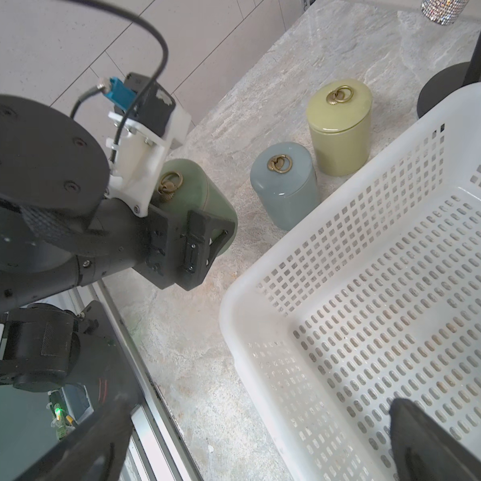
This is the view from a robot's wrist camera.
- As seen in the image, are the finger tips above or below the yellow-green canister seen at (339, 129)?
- Below.
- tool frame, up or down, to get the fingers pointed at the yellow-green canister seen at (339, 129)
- Up.
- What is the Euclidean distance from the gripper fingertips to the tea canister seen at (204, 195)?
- 7.4 in.
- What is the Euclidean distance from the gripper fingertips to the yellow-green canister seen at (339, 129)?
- 12.2 in.
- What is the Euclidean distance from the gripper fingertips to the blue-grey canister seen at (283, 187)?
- 10.0 in.
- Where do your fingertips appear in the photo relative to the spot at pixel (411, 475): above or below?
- Above.
